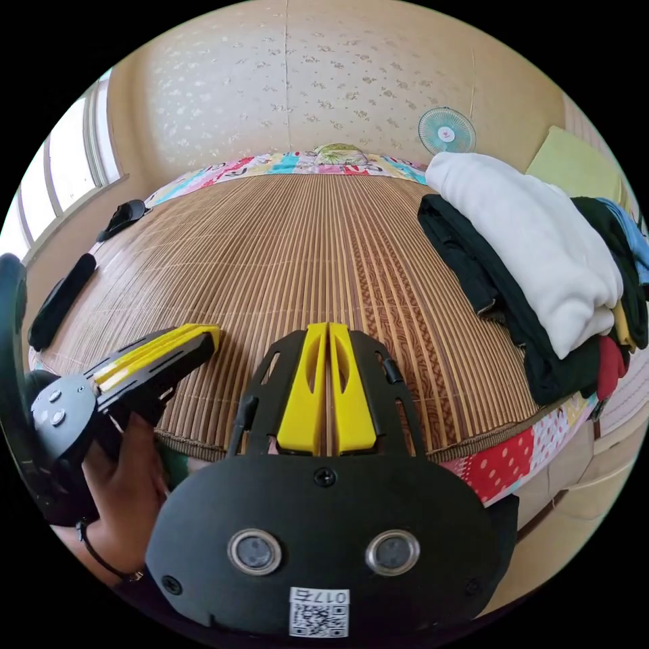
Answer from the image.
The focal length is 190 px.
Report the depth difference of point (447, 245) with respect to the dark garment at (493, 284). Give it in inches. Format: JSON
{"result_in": 3.3}
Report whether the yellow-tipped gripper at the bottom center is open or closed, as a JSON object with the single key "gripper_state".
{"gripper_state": "closed"}
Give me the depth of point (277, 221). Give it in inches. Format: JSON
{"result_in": 13.9}
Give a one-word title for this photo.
Bedroom
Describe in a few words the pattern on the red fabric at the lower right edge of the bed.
White polka dots
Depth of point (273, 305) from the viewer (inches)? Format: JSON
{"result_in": 8.5}
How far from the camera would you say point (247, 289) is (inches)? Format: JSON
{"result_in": 9.1}
